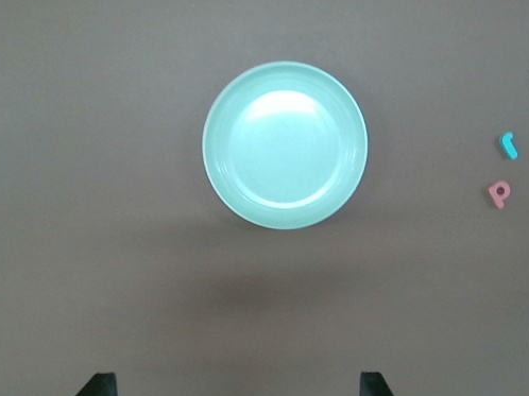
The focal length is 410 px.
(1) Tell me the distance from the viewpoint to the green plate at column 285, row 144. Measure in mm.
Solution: 513 mm
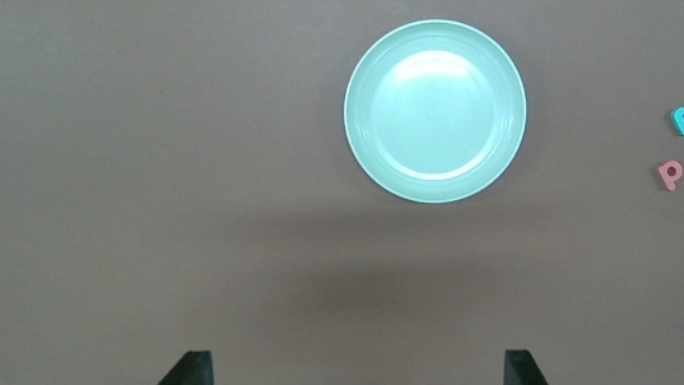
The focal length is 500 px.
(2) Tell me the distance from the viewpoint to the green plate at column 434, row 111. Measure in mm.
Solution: 556 mm
